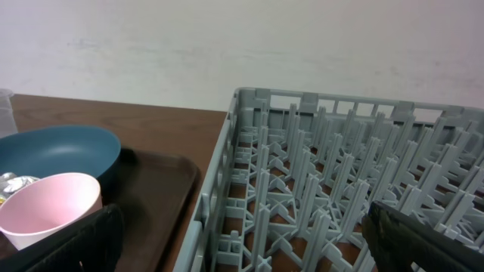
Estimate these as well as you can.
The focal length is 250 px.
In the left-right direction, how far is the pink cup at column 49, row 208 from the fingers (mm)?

187 mm left

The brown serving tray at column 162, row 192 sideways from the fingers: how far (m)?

0.113 m left

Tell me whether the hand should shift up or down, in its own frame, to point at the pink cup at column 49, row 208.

down

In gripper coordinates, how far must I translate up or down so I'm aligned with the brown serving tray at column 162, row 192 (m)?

0.153 m down

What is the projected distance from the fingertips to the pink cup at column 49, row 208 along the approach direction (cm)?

11.3 cm

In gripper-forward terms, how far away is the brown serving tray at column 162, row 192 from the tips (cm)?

21.6 cm

